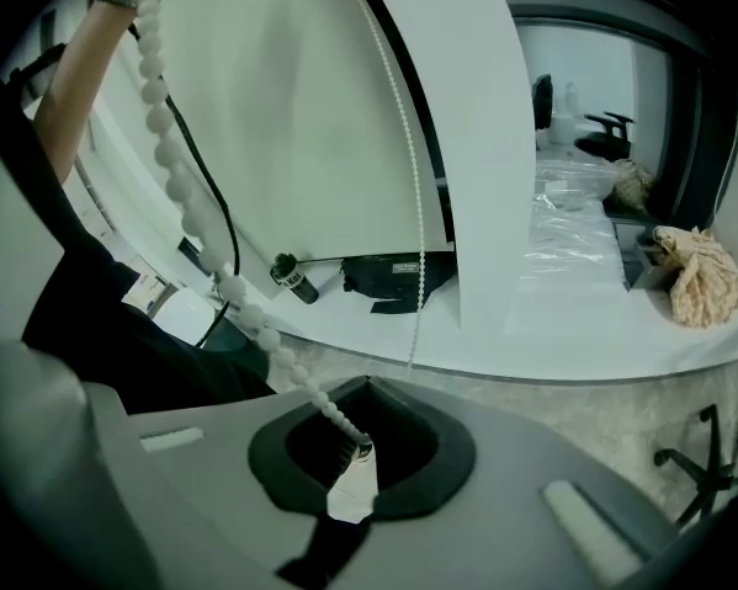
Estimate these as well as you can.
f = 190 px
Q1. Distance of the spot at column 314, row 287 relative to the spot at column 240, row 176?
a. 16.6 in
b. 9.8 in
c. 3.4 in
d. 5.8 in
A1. a

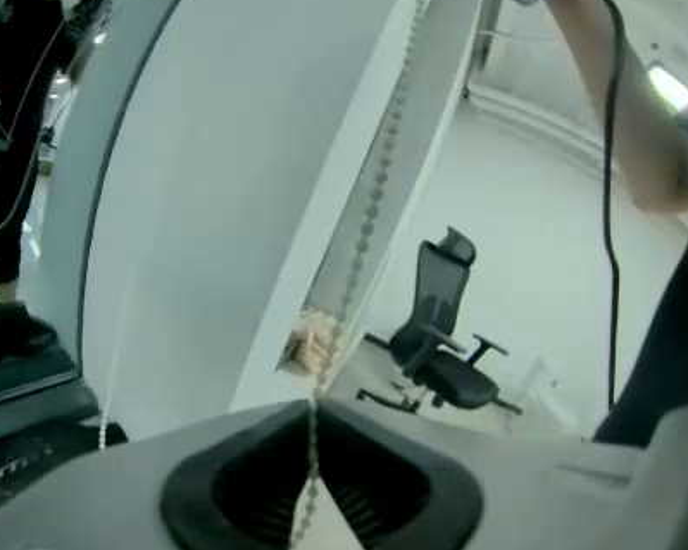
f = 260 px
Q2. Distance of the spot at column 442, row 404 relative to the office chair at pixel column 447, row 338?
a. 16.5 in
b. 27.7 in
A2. a

